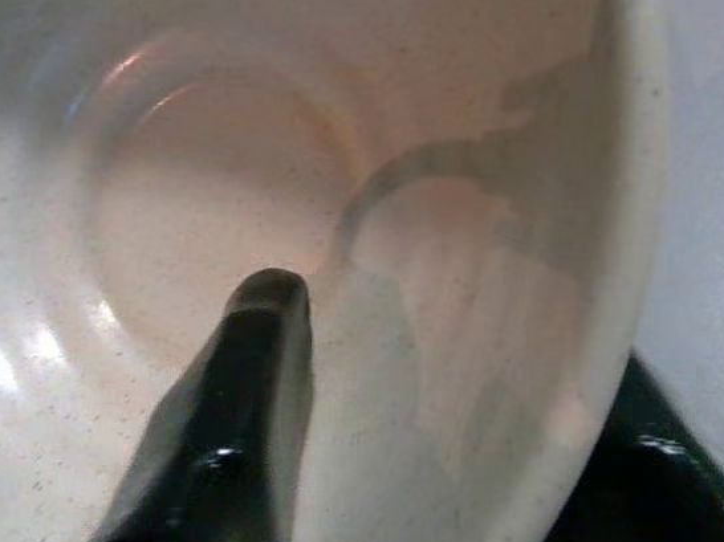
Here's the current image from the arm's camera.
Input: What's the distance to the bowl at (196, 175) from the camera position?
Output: ~0.121 m
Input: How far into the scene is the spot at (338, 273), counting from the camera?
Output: ~0.111 m
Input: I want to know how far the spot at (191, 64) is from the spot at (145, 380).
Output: ~0.073 m
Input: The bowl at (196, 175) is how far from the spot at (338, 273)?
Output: ~0.041 m
